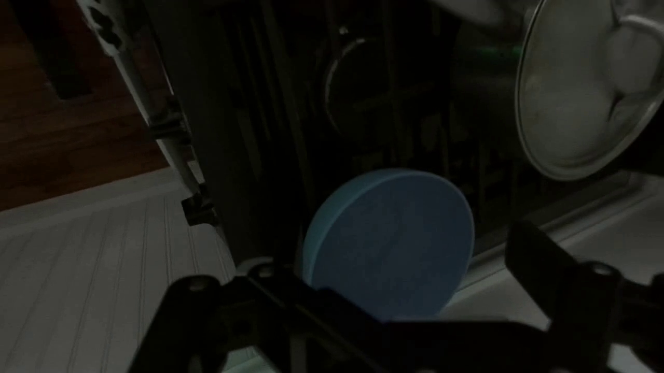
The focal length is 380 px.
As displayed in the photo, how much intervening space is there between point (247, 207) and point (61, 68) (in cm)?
100.4

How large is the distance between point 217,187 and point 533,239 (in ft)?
0.843

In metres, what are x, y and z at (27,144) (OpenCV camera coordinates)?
(-0.868, -0.125, 1.081)

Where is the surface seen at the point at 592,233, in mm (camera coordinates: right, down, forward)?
(412, 73, 608)

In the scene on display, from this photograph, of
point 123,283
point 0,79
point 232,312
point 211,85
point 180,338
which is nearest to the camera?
point 180,338

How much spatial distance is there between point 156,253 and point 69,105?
0.634 meters

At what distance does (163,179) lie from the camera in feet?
3.767

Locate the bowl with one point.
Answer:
(394,243)

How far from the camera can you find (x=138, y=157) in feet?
3.919

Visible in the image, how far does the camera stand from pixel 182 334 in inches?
3.49

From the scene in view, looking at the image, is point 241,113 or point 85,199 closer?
point 241,113

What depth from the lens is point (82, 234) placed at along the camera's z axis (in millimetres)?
882

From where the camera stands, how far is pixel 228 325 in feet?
0.367

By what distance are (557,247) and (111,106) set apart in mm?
1260

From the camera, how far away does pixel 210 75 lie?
285 mm

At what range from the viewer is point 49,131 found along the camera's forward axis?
1.090m

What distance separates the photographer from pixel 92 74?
1077 millimetres

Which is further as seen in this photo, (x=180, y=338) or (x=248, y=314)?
(x=248, y=314)
